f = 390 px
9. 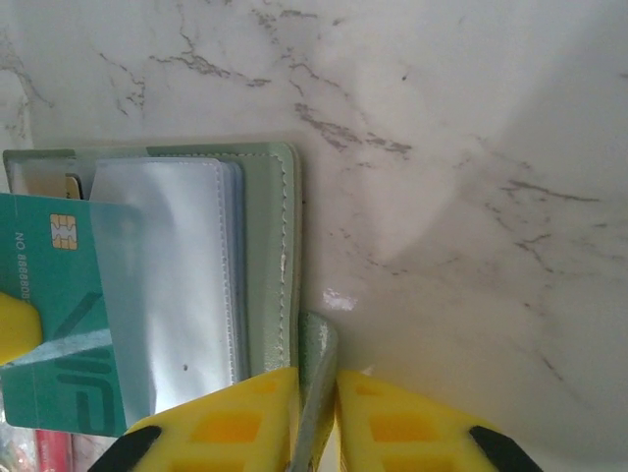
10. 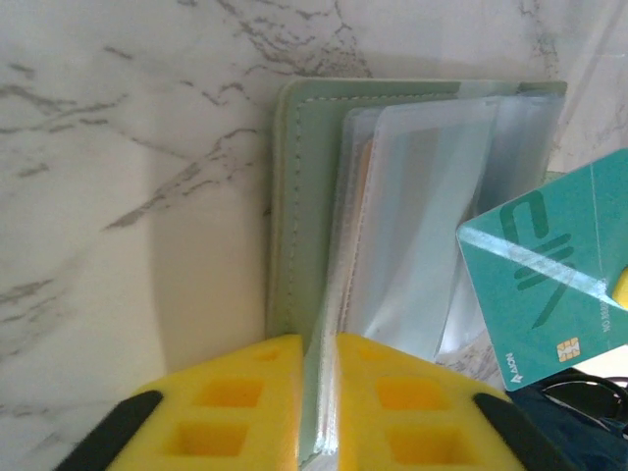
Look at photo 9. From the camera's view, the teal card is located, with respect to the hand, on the left.
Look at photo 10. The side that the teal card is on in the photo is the right.
